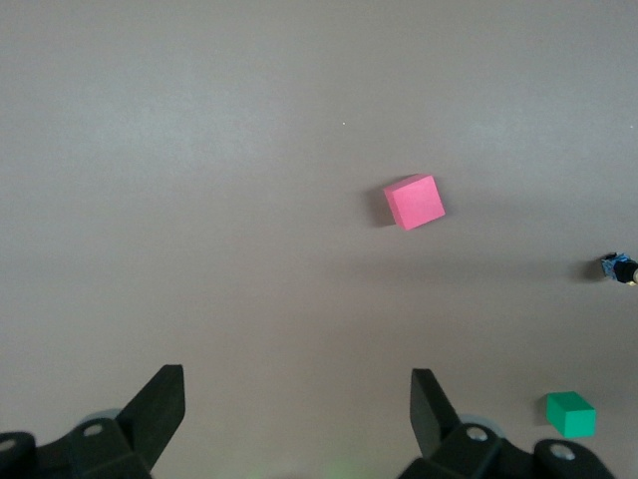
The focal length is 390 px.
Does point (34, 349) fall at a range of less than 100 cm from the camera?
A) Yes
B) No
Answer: A)
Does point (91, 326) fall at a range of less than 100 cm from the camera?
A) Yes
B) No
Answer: A)
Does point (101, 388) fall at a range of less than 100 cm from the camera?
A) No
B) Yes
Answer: B)
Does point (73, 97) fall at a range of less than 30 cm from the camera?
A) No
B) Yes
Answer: A)
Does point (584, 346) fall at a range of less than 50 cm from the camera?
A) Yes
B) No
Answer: B)
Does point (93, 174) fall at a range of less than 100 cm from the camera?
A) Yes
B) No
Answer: A)
